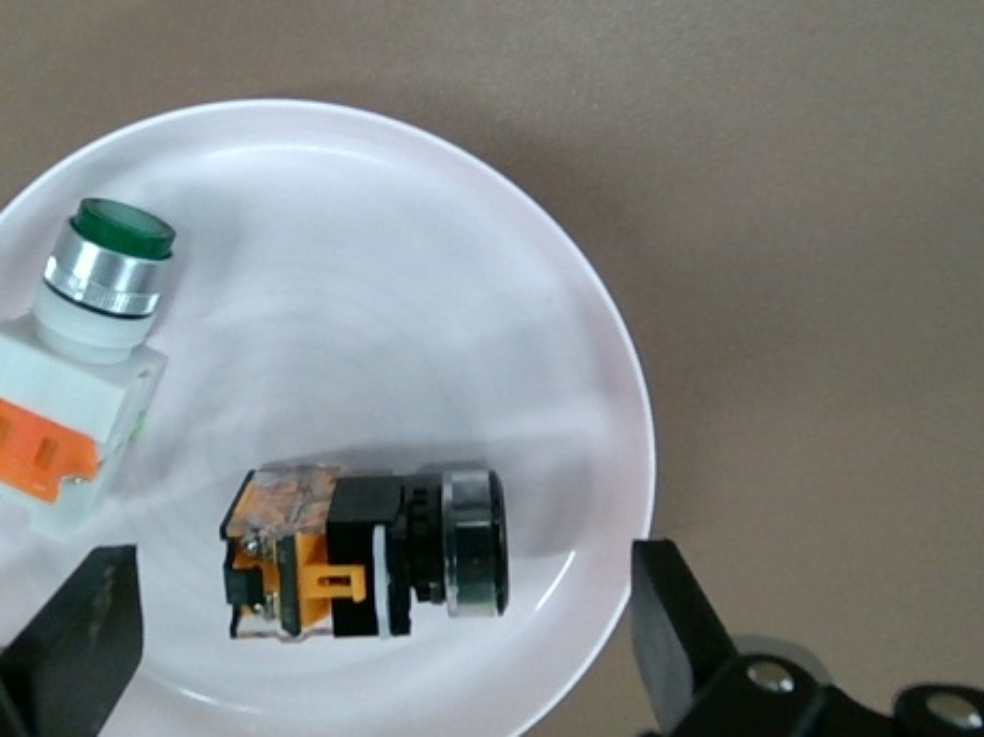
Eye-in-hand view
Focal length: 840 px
Prompt: After the gripper moves 2 inches in its pointing direction, are the fingertips beyond the point level with the whitish-grey square-bodied switch @ column 65, row 373? Reply YES or NO.
Response: YES

Prompt: Could you check if the orange switch @ column 362, row 548 is to the left or right of the whitish-grey square-bodied switch @ column 65, row 373 in this image?
Response: right

Prompt: Is the orange switch @ column 362, row 548 down or up from the whitish-grey square-bodied switch @ column 65, row 373 as it appears in the image?
Response: down

